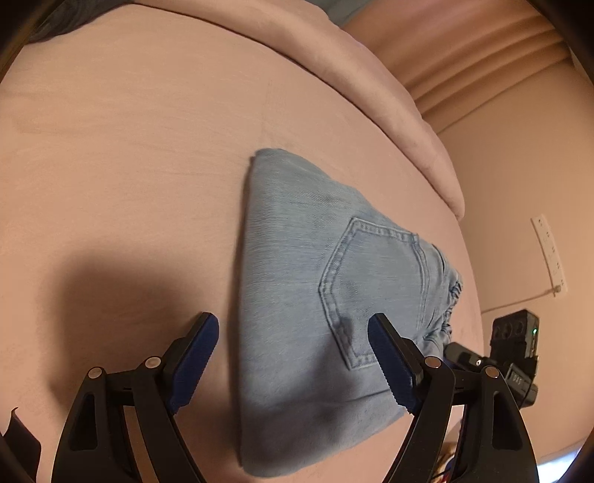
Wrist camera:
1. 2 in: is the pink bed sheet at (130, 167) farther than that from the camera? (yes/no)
Yes.
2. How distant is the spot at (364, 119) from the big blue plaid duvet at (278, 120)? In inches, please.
No big blue plaid duvet in this image.
